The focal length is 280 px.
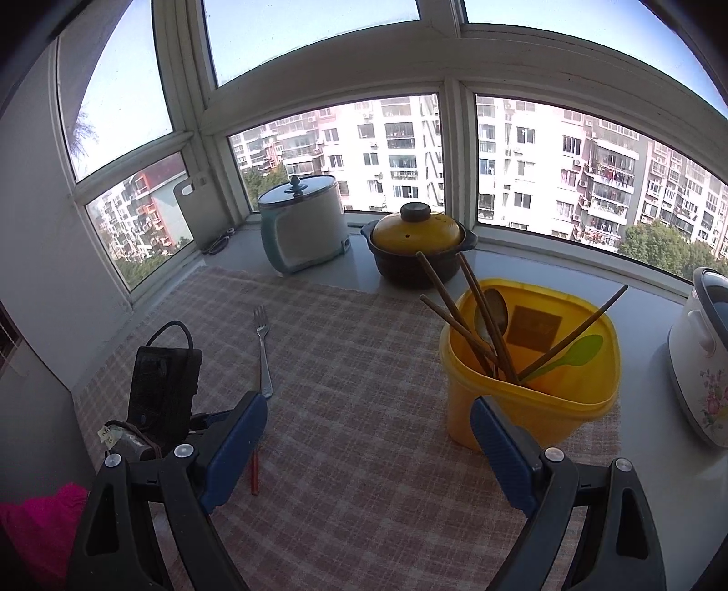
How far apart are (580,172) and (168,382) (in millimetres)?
675

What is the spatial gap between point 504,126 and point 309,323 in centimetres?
50.0

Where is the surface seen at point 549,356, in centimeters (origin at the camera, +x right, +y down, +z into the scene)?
(16.2, 3.5, 20.9)

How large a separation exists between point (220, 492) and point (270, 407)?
0.280 m

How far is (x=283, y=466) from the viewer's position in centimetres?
26.8

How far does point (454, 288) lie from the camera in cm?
44.2

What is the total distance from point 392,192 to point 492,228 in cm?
23.8

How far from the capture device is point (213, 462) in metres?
0.065

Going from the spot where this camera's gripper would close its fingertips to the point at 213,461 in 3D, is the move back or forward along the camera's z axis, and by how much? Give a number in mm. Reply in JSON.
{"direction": "back", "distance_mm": 64}

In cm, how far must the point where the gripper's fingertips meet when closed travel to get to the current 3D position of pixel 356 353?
24.5

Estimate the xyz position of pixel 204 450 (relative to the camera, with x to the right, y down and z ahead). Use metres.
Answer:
(-0.050, 0.041, 0.069)

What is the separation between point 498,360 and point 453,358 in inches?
2.81

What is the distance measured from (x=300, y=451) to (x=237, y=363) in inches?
7.20

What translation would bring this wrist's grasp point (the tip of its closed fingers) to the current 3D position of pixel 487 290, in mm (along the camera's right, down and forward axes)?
(105, -60, 101)

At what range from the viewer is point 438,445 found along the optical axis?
0.264 m

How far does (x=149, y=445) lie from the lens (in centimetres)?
14.4

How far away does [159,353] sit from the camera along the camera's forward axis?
0.195 m

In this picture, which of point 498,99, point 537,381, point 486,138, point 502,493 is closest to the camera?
point 502,493

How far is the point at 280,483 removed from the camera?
0.252m

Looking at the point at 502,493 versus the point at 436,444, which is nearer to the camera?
the point at 502,493

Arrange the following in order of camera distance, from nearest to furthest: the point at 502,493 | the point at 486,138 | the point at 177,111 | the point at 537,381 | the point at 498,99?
the point at 502,493 < the point at 537,381 < the point at 498,99 < the point at 486,138 < the point at 177,111

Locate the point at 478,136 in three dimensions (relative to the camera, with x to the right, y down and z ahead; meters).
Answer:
(0.212, -0.342, 0.418)

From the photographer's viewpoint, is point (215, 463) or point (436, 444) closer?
point (215, 463)

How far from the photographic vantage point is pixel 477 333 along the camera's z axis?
0.227 m

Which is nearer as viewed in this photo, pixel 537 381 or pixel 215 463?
pixel 215 463

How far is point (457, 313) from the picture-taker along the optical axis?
194 millimetres

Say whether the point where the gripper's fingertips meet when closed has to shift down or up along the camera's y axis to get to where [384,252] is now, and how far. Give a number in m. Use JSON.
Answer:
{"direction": "up", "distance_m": 0.132}
